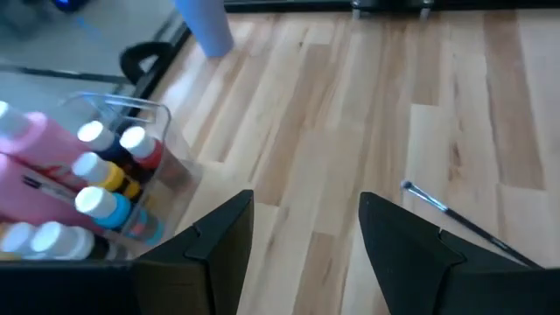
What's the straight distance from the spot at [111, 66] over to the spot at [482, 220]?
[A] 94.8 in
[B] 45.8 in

[A] 94.8 in

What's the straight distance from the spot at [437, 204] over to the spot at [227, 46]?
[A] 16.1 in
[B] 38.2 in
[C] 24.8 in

[A] 16.1 in

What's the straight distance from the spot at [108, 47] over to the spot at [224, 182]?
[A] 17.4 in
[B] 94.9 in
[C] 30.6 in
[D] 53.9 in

[B] 94.9 in

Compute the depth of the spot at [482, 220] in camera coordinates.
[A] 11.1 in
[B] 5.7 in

[A] 11.1 in

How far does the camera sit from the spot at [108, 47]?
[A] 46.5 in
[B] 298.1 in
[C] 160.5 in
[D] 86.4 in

[D] 86.4 in

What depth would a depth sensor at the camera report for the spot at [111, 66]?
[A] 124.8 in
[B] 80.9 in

[B] 80.9 in

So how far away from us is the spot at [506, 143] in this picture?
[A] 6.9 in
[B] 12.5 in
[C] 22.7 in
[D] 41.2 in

[B] 12.5 in

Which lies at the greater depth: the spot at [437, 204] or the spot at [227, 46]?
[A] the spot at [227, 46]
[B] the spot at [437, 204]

[A] the spot at [227, 46]

